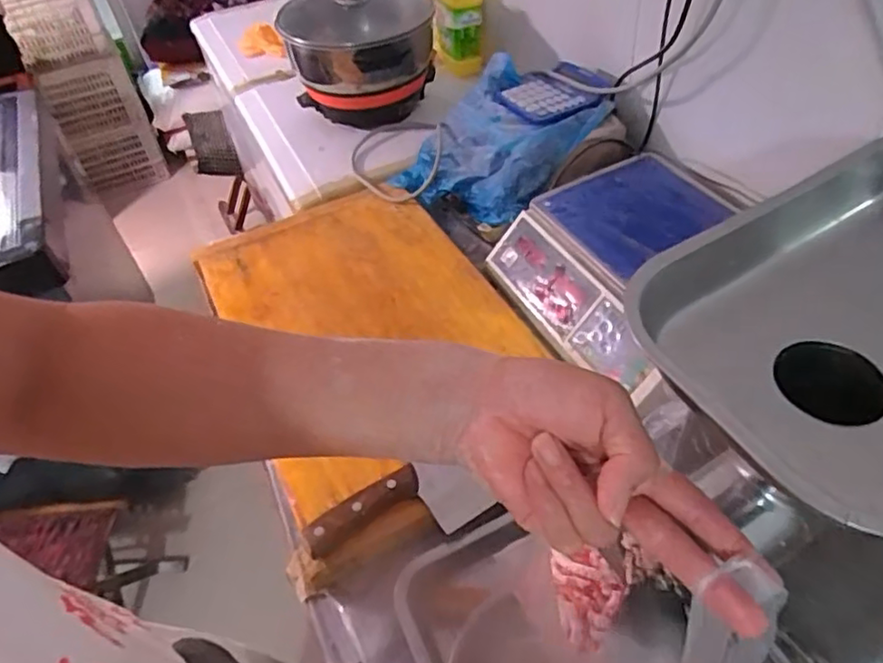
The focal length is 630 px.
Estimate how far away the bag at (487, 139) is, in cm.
100.5
